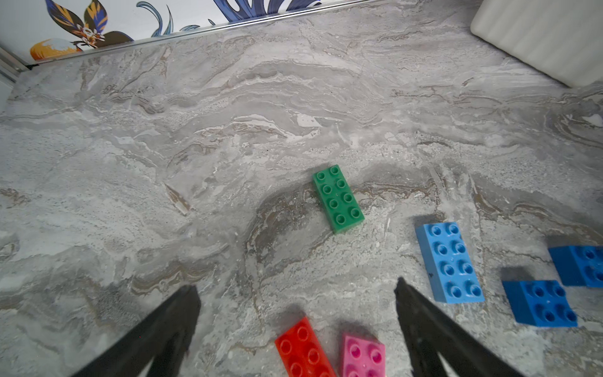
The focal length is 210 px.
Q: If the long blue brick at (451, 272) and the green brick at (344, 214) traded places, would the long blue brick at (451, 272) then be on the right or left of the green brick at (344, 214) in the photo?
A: Left.
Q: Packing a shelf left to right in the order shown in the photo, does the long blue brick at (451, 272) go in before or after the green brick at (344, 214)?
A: After.
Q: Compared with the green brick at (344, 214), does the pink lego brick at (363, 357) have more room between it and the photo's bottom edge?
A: No.
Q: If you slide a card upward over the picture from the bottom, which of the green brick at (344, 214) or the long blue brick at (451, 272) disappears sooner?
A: The long blue brick.
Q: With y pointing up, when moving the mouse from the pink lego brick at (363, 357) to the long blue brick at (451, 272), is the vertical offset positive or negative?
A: Positive.
